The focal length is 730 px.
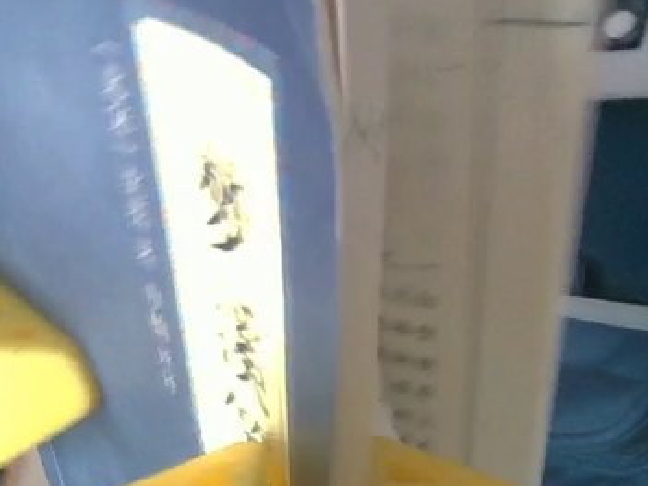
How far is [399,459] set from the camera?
84 millimetres

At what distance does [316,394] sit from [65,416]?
0.292 feet

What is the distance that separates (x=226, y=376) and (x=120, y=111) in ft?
0.129

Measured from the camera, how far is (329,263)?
7.1cm

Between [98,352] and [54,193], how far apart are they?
0.033 metres

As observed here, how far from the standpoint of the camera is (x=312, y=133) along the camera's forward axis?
0.225 feet

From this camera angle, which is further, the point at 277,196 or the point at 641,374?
the point at 641,374

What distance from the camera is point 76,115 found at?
4.22 inches

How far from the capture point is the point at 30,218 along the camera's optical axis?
13.6 centimetres

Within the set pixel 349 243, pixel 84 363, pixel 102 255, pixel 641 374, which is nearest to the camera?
pixel 349 243

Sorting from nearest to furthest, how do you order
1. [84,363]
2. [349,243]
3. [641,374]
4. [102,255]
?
[349,243] < [102,255] < [84,363] < [641,374]

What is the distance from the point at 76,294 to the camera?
135 mm

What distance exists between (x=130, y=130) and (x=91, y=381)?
0.223ft

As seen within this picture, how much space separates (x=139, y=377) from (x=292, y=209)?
0.223ft

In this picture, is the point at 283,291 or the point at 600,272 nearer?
the point at 283,291

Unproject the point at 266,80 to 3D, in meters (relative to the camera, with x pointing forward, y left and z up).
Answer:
(0.072, 0.006, 0.016)

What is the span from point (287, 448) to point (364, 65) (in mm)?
47

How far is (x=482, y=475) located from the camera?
0.261 feet

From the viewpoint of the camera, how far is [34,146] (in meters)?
0.122

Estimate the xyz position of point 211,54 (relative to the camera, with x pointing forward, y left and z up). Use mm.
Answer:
(78, 12, 20)

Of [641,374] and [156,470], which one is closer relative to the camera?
[156,470]

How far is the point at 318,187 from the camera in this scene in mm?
70

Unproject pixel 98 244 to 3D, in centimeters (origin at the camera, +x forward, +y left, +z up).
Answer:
(12.0, 3.7, 0.0)
